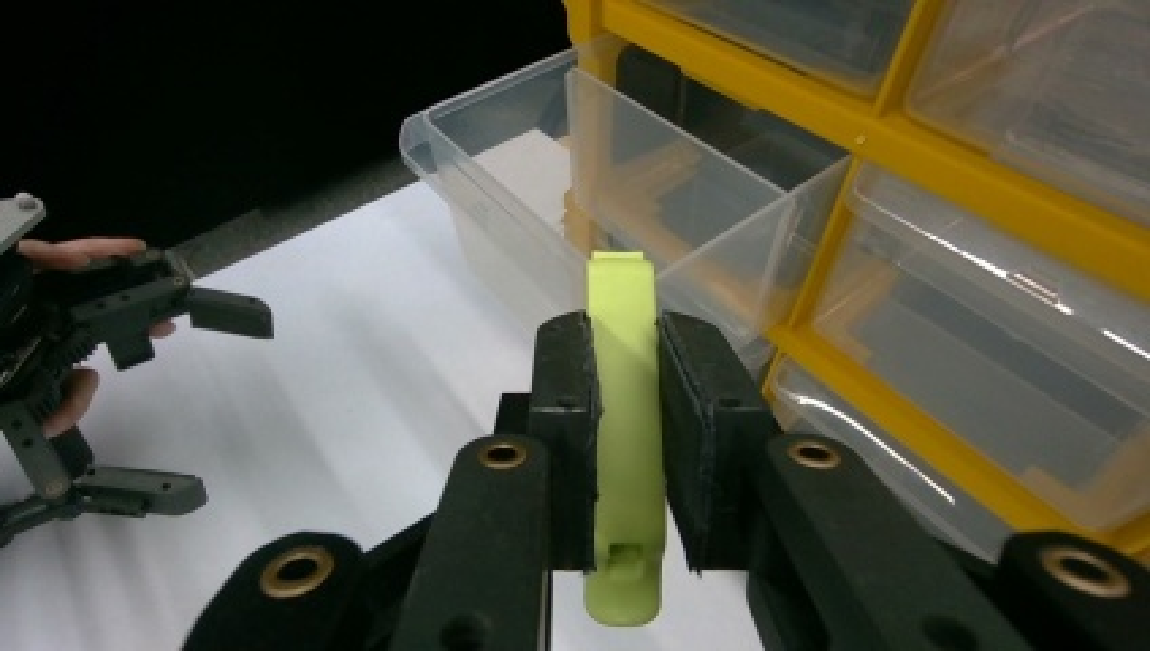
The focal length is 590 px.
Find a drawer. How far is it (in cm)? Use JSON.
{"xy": [573, 169], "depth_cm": 28.1}
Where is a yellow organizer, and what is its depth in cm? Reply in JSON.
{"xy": [1032, 212], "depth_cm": 15.1}
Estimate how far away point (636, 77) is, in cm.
27.0
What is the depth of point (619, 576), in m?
0.084
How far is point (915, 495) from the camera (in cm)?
22.1
